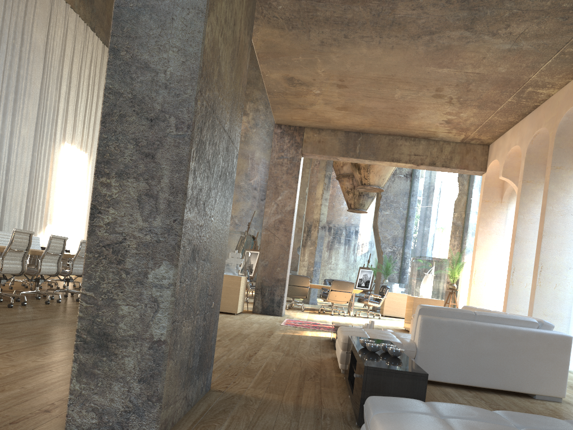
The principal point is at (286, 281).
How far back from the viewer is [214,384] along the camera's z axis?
353cm

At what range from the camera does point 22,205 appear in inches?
580

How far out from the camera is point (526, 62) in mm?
6171

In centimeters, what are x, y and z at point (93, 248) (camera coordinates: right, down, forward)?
(-89, -15, 228)

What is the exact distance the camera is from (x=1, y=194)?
1377 centimetres

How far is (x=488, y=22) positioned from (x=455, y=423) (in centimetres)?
516

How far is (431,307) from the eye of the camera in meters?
4.61

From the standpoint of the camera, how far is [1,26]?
12994 millimetres

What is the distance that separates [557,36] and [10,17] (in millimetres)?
13699

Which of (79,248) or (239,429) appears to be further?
(79,248)

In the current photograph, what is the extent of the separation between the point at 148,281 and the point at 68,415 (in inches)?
28.7

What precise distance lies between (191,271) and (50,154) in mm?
15589

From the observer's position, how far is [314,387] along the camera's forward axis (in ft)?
12.6

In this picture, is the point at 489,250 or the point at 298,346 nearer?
the point at 298,346

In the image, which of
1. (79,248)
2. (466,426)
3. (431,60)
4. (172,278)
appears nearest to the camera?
(466,426)

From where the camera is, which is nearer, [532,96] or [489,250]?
[532,96]

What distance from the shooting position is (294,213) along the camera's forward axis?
993 centimetres

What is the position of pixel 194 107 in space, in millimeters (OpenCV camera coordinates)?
(-420, -796, 2246)

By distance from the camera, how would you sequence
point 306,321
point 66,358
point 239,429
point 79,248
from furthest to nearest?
point 306,321 → point 79,248 → point 66,358 → point 239,429

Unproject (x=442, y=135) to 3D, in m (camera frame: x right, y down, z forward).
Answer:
(2.97, -2.79, 9.38)

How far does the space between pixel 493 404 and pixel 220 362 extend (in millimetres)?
2314

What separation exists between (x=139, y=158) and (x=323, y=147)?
802 centimetres

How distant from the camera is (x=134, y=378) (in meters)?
2.27
